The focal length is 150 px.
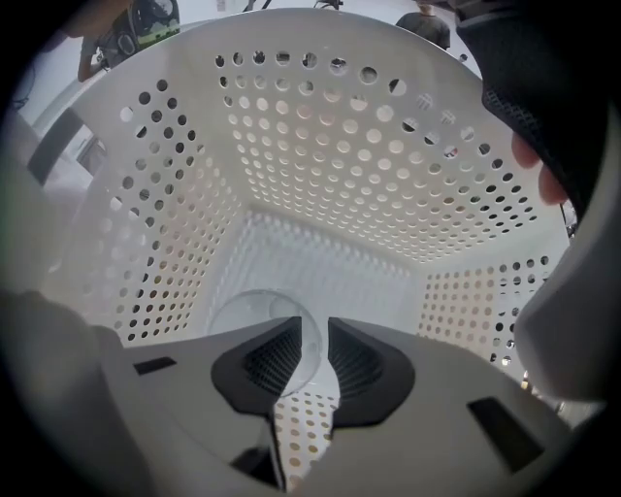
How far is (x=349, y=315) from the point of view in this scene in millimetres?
190

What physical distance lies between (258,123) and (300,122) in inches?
1.42

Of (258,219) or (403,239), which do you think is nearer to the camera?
(403,239)

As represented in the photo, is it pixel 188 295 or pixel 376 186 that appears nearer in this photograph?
pixel 376 186

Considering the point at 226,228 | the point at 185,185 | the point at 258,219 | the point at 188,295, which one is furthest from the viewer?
the point at 258,219

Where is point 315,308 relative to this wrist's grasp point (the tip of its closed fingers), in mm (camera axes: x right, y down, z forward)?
(8, 32, 84)

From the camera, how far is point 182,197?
102 mm

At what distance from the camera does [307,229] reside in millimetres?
212

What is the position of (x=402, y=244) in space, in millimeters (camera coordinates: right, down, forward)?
(113, -3, 174)

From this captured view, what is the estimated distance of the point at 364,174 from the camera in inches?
4.15

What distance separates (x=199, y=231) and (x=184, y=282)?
0.062m

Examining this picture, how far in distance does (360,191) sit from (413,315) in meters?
0.199

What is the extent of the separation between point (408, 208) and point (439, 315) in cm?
15.2

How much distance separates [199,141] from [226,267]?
0.521 feet

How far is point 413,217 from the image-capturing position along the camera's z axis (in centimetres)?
12.5

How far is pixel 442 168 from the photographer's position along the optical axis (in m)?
0.072

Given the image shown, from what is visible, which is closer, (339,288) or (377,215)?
(377,215)

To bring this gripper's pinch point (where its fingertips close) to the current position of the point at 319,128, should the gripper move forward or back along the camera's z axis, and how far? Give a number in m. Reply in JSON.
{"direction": "back", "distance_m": 0.023}

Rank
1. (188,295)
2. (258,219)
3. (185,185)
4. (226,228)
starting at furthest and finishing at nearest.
(258,219), (226,228), (188,295), (185,185)

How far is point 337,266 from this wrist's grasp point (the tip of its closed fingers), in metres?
0.108

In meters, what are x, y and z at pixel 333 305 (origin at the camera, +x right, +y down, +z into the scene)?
(0.025, 0.082, 0.192)

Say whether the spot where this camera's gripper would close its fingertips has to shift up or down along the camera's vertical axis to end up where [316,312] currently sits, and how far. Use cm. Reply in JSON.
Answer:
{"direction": "down", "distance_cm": 3.7}

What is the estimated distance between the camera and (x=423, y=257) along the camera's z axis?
0.596 feet

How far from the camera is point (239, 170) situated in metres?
0.148

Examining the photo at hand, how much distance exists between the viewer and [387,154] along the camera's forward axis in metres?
0.083

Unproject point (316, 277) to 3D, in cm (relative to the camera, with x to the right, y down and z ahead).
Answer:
(0.3, 4.3, 20.0)

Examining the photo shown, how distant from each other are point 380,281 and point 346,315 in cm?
7.1
